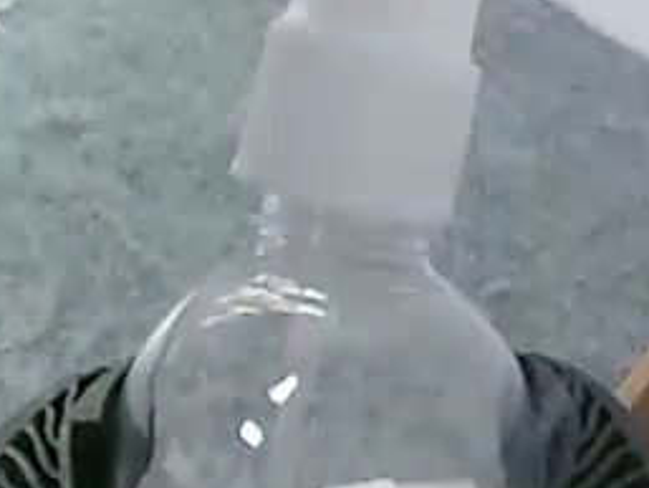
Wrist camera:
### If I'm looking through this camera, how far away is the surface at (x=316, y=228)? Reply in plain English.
The depth of the surface at (x=316, y=228) is 0.103 m.

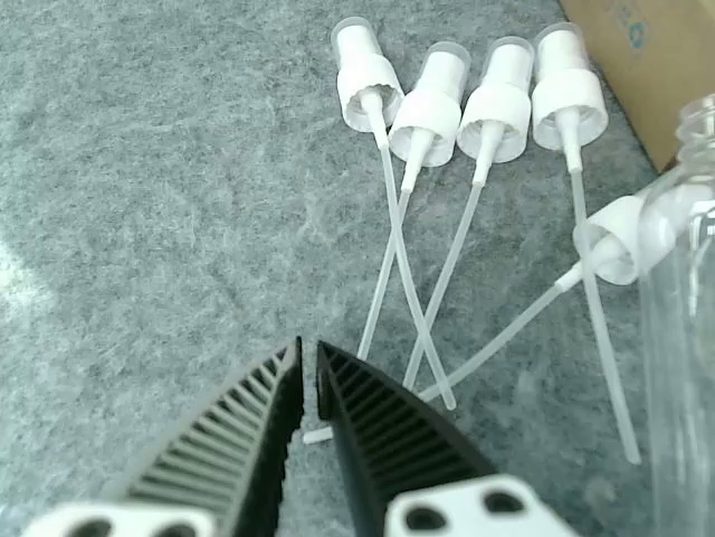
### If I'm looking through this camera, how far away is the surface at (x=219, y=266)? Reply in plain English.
The depth of the surface at (x=219, y=266) is 0.168 m.

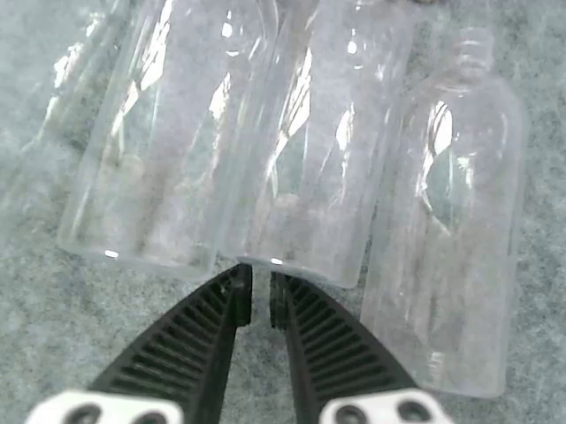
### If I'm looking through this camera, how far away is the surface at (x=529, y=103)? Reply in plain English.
The depth of the surface at (x=529, y=103) is 0.161 m.

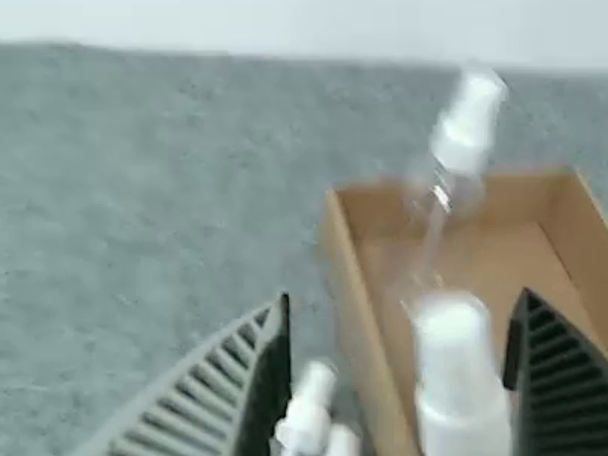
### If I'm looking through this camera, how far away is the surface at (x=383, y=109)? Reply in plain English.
The depth of the surface at (x=383, y=109) is 0.503 m.

